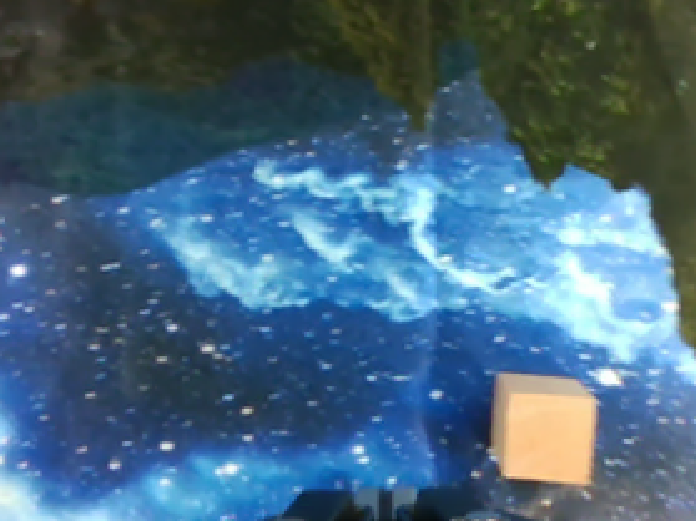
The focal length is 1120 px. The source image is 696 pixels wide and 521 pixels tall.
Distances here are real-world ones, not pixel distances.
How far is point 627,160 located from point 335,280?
0.11 m

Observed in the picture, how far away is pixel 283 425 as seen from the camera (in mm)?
408

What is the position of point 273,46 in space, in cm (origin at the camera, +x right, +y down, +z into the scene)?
(-2.6, -7.5, 39.2)

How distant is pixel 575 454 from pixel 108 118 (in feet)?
0.65

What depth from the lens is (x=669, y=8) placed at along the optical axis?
1.280 feet

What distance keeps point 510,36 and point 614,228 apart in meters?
0.08

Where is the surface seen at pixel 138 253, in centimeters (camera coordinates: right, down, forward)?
(-7.4, -0.3, 40.1)

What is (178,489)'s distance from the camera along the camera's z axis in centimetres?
41.1

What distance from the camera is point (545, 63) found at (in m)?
0.39

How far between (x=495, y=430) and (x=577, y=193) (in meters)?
0.09

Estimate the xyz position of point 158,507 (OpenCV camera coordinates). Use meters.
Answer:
(-0.068, 0.088, 0.411)

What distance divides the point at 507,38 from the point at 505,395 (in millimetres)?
124

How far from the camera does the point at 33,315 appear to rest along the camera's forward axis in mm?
404

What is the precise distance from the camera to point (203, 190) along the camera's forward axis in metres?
0.40

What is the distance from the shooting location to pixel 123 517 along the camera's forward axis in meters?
0.41

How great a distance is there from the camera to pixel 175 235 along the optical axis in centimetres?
40.0

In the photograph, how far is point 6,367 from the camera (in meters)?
0.41

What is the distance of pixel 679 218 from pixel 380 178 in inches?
4.26
